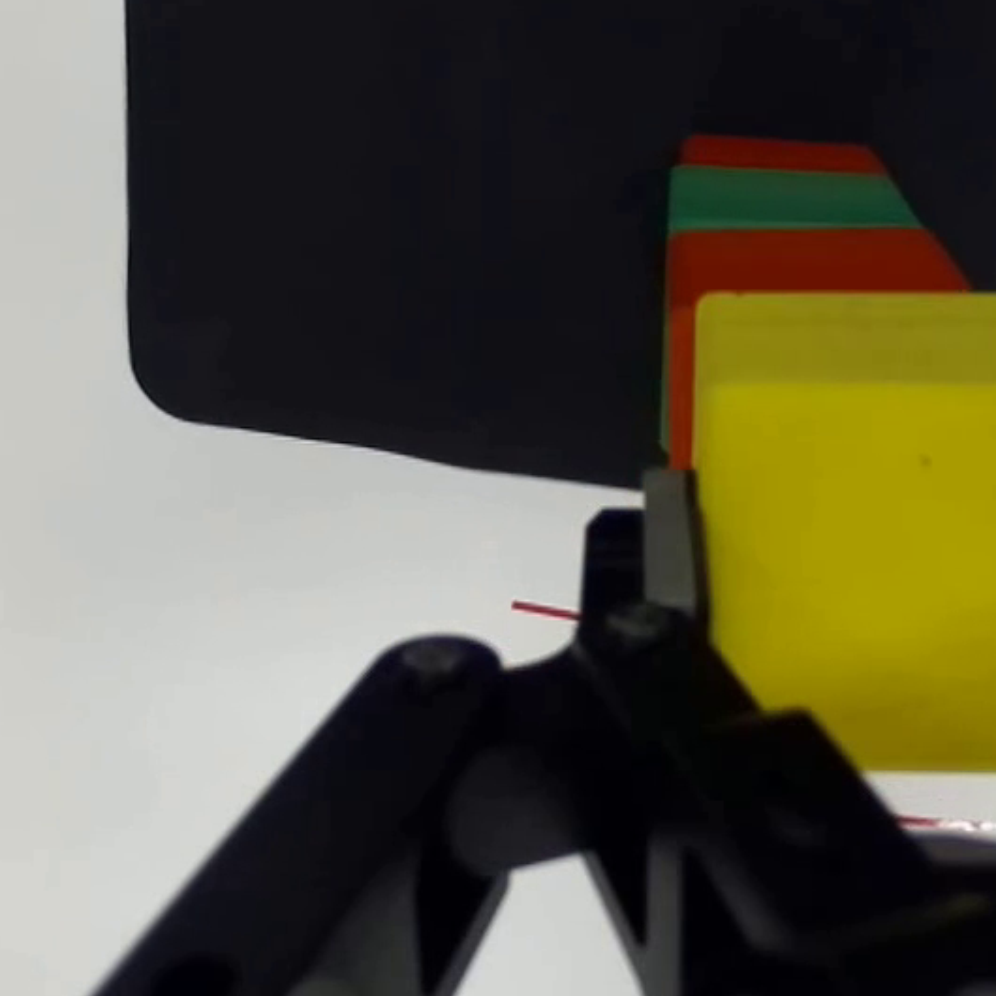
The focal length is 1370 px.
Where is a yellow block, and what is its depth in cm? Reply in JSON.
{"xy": [916, 420], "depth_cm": 15.5}
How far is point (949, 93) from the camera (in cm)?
35.1
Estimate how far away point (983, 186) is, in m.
0.36
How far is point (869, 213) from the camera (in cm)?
26.6
